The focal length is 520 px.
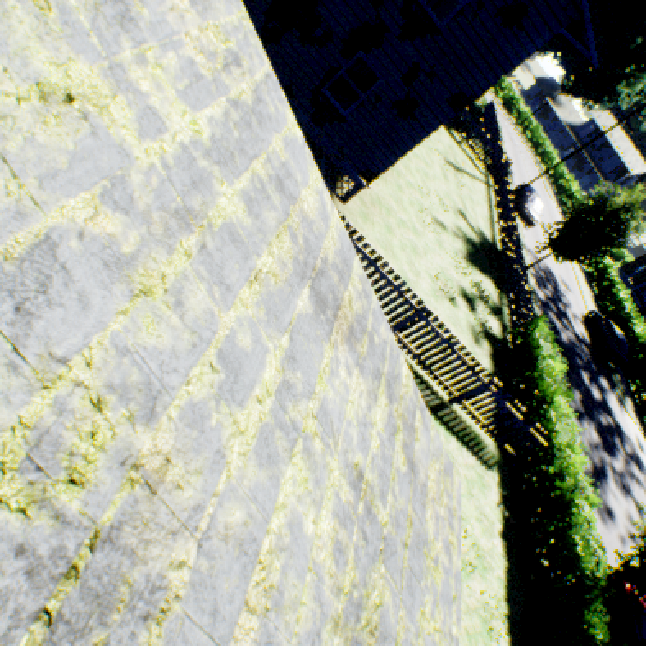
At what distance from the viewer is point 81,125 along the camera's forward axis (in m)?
1.75

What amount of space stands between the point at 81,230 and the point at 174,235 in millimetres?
451

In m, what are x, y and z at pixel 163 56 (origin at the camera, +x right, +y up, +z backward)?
(-0.70, 1.16, -2.26)

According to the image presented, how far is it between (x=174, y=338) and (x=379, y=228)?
56.6 ft

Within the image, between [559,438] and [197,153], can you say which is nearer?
[197,153]

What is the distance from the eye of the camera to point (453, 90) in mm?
14479

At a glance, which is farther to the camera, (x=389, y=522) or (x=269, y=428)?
(x=389, y=522)

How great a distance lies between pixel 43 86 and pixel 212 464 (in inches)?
54.9

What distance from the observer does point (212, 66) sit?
2.63 meters

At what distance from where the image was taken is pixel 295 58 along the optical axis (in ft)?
48.8

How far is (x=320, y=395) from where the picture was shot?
2.90 meters

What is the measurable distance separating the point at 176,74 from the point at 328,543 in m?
2.32

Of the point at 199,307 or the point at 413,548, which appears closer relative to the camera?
the point at 199,307

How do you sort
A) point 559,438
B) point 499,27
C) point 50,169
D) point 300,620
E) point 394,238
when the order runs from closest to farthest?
point 50,169
point 300,620
point 499,27
point 559,438
point 394,238

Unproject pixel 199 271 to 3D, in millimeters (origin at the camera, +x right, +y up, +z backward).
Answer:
(-507, 215, -2157)

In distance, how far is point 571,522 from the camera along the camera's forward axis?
14.5 meters

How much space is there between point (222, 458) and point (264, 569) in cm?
49

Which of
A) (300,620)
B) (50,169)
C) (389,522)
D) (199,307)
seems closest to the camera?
(50,169)

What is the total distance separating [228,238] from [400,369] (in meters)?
2.34

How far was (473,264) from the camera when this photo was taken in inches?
971

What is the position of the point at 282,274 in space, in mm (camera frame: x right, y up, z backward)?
(-215, 264, -2819)

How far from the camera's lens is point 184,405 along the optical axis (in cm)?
190

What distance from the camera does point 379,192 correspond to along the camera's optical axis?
20388 mm
